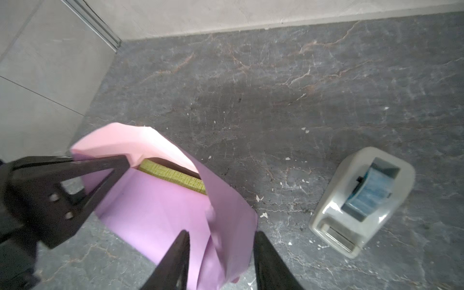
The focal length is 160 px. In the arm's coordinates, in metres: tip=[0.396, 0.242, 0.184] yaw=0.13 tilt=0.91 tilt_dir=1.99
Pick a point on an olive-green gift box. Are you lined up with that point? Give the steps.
Olive-green gift box: at (175, 175)
Going straight down, the gripper lands at: (233, 233)
Gap right in the image: about -0.066 m
Gap up in the image: about 0.049 m
Image right, in the arm's axes = (cos(yaw), sin(yaw)) = (cos(0.13), sin(0.13)) = (0.992, 0.130)
Image up, in the arm's axes = (-sin(yaw), cos(yaw)) = (-0.130, 0.992)
Move = gap right * image right + gap up * image up = -0.066 * (0.992, 0.130) + 0.049 * (-0.130, 0.992) = (-0.072, 0.040) m
Goal = tip + move = (0.396, 0.242) + (-0.072, 0.040) = (0.324, 0.282) m
Length of the move = sqrt((-0.072)^2 + 0.040^2) = 0.082 m
Lined up (within 0.02 m)? 0.082 >= 0.02, so no
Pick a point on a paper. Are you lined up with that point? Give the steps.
Paper: at (155, 208)
Going straight down, the gripper lands at: (233, 233)
Gap right in the image: about -0.078 m
Gap up in the image: about 0.018 m
Image right, in the arm's axes = (cos(yaw), sin(yaw)) = (cos(0.13), sin(0.13)) = (0.992, 0.130)
Image up, in the arm's axes = (-sin(yaw), cos(yaw)) = (-0.130, 0.992)
Move = gap right * image right + gap up * image up = -0.078 * (0.992, 0.130) + 0.018 * (-0.130, 0.992) = (-0.080, 0.008) m
Goal = tip + move = (0.396, 0.242) + (-0.080, 0.008) = (0.316, 0.250) m
Length of the move = sqrt((-0.080)^2 + 0.008^2) = 0.080 m
Lined up (within 0.02 m)? 0.080 >= 0.02, so no
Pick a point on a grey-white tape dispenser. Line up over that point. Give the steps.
Grey-white tape dispenser: at (361, 201)
Going straight down, the gripper lands at: (233, 233)
Gap right in the image: about 0.114 m
Gap up in the image: about 0.023 m
Image right, in the arm's axes = (cos(yaw), sin(yaw)) = (cos(0.13), sin(0.13)) = (0.992, 0.130)
Image up, in the arm's axes = (-sin(yaw), cos(yaw)) = (-0.130, 0.992)
Move = gap right * image right + gap up * image up = 0.114 * (0.992, 0.130) + 0.023 * (-0.130, 0.992) = (0.110, 0.038) m
Goal = tip + move = (0.396, 0.242) + (0.110, 0.038) = (0.506, 0.280) m
Length of the move = sqrt(0.110^2 + 0.038^2) = 0.116 m
Lined up before moving (within 0.02 m)? 0.116 >= 0.02, so no
